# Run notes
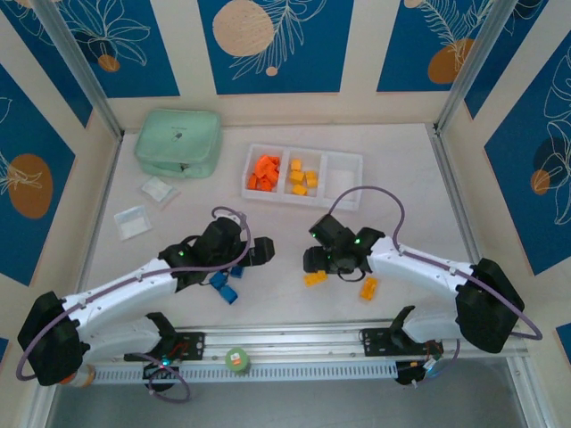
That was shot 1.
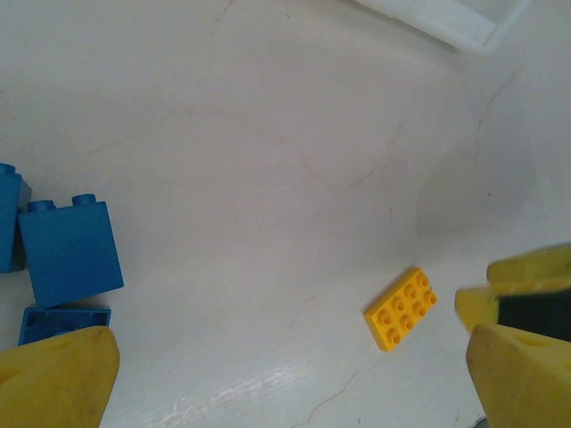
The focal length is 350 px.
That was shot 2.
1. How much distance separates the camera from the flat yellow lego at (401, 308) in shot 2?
~25.7 centimeters
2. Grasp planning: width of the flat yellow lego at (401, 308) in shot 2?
~3.4 centimeters
